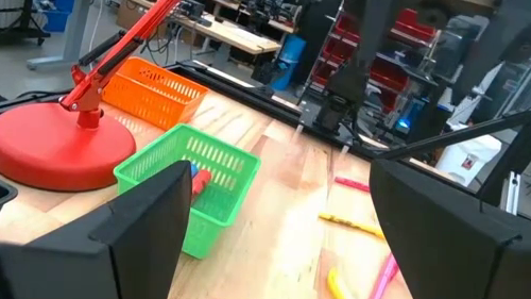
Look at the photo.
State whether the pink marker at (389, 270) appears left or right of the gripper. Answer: right
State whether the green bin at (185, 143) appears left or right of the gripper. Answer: left
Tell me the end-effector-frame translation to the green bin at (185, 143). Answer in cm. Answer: 9.8 cm to the left, 12.4 cm down, 30.5 cm forward
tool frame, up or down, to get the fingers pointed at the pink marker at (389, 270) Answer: down
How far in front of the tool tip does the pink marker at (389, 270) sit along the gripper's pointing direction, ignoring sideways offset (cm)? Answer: 22.6 cm
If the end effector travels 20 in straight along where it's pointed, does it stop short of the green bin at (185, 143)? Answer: no
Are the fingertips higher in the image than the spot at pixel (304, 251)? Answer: yes
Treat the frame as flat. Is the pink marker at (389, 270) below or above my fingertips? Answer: below
